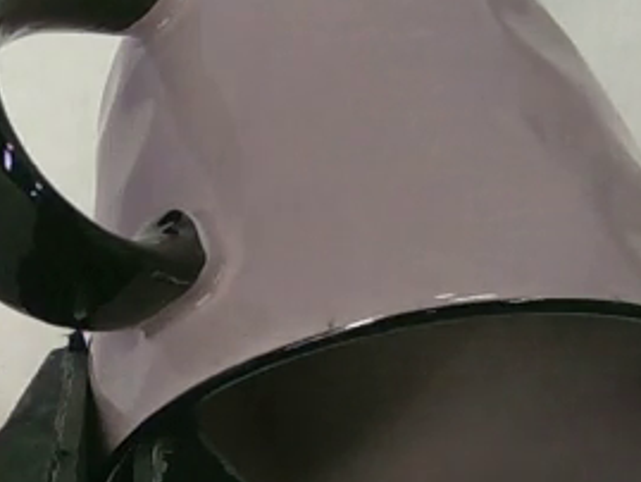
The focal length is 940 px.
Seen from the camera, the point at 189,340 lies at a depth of 3.9 in.
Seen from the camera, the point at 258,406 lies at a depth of 6.1 in.
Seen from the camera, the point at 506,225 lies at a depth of 4.0 in.
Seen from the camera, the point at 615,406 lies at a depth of 5.8 in.
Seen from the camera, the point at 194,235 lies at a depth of 4.2 in.
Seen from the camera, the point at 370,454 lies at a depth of 6.4 in.
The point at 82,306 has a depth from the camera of 3.8 in.
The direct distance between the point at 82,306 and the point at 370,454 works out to 3.2 in.
